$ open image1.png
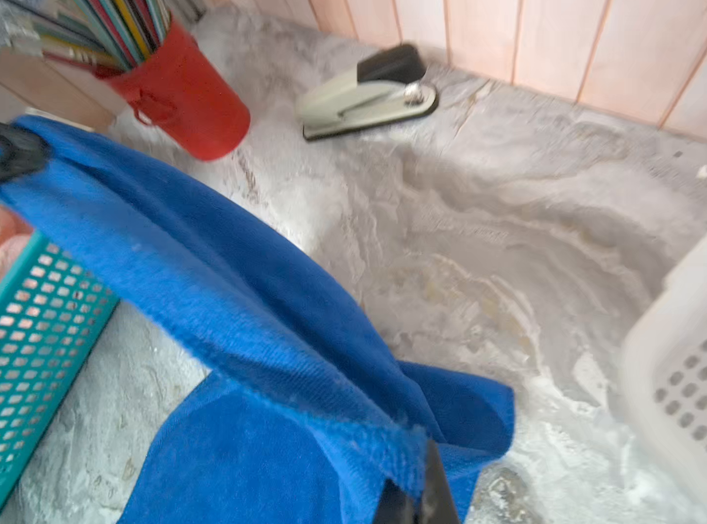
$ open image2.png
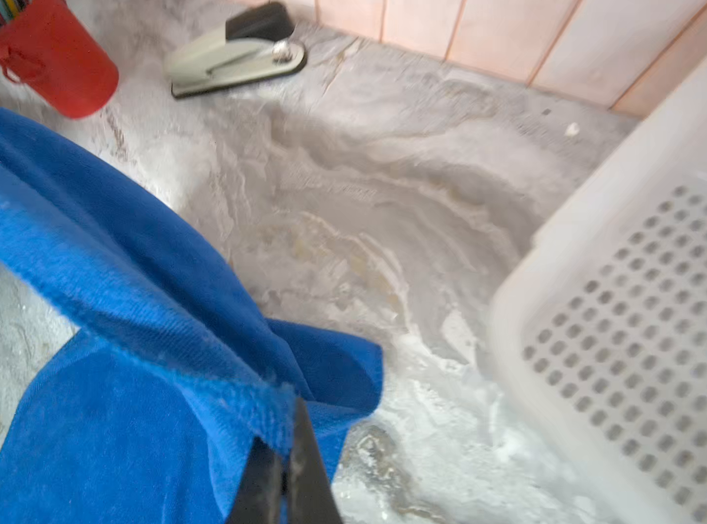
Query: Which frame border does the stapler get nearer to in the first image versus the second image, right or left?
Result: Right.
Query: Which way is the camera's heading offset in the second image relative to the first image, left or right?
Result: Right.
